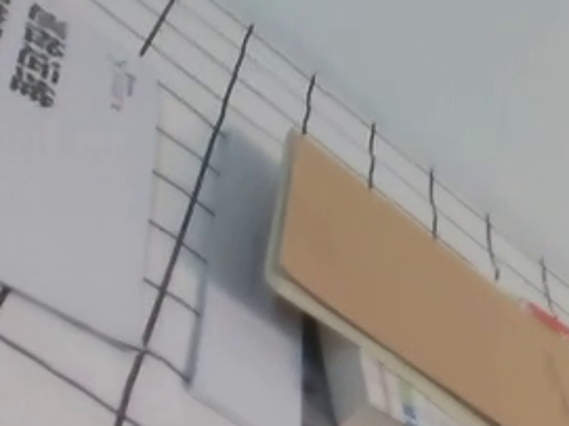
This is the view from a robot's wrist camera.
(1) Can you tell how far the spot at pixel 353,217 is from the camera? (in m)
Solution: about 0.585 m
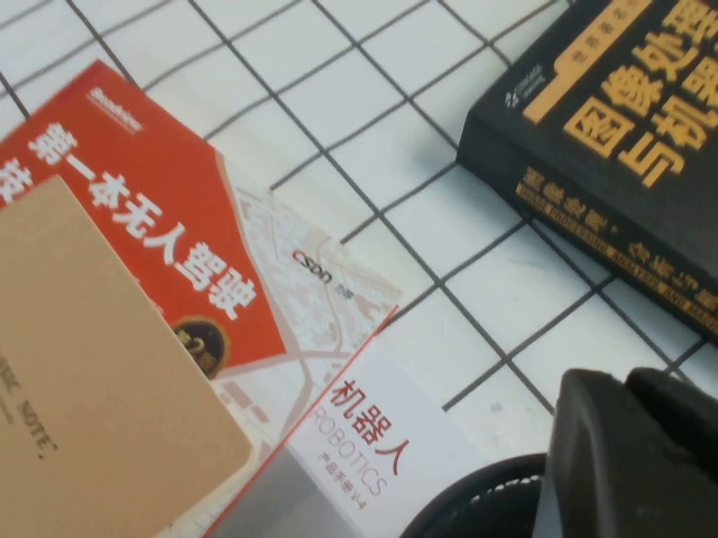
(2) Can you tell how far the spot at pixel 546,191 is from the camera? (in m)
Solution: about 0.261 m
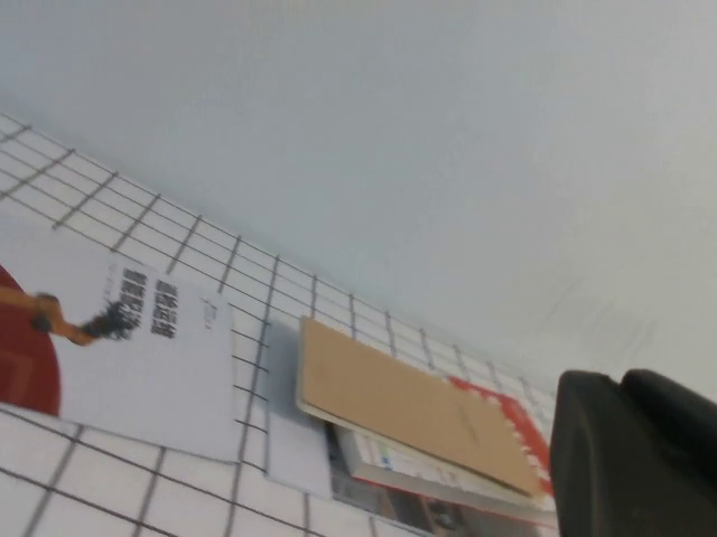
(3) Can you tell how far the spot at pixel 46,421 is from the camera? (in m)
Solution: about 0.408 m
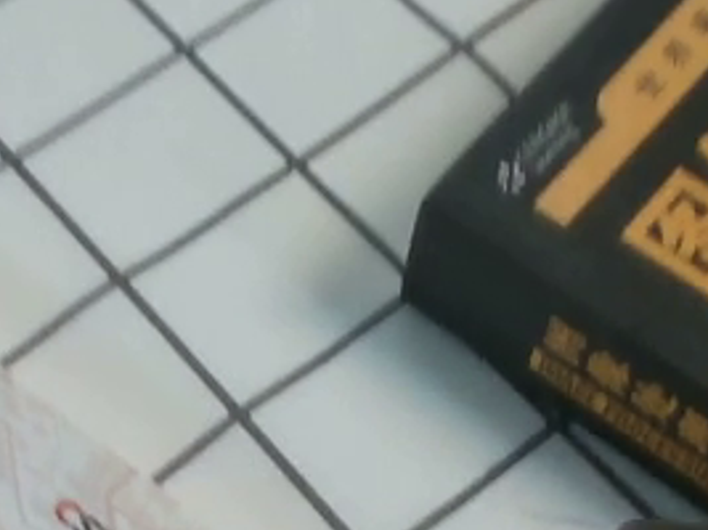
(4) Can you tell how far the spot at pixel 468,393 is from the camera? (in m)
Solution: about 0.314 m
